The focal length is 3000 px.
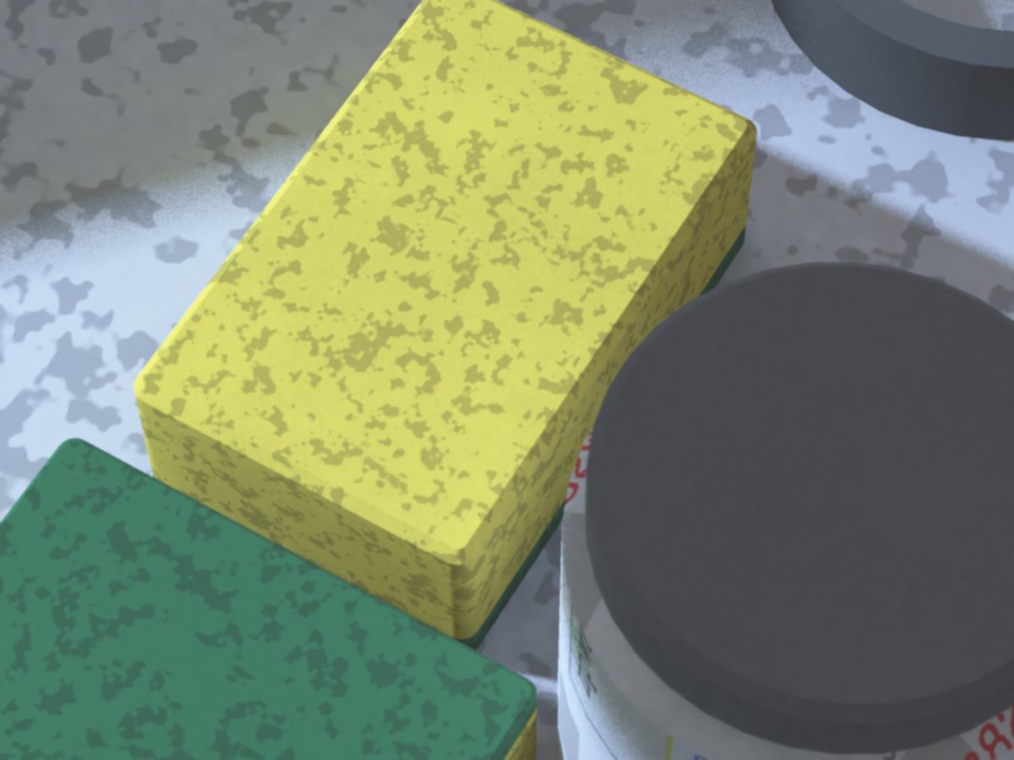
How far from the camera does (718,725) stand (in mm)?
430

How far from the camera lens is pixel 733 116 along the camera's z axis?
0.553 metres

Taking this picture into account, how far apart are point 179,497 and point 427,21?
10.9cm

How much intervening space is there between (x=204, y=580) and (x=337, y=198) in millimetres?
79

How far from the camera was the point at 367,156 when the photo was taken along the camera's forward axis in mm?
549

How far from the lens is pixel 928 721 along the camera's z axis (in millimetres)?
417

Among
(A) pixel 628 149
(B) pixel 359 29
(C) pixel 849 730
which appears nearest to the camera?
(C) pixel 849 730

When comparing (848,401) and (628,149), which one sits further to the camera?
(628,149)

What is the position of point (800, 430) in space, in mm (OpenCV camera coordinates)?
(43, 7, 436)

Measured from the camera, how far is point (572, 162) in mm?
548

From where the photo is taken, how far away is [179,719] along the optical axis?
495 mm

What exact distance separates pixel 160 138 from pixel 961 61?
0.158 m

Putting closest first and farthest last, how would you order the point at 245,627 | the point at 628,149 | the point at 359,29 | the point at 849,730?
the point at 849,730
the point at 245,627
the point at 628,149
the point at 359,29

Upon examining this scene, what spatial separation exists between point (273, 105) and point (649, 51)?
7.7 centimetres

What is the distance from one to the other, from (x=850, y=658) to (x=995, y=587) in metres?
0.024

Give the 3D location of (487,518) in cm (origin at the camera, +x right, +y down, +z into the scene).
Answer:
(-0.3, 2.4, 51.2)

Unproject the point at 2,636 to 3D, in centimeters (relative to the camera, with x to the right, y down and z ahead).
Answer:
(-8.5, 4.3, 50.3)

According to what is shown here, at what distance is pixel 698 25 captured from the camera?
61.3 cm

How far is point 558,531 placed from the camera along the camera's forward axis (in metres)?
0.554

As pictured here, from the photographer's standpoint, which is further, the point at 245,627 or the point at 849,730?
the point at 245,627

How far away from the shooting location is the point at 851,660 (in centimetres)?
41.7

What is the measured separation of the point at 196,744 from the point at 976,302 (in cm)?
14.8
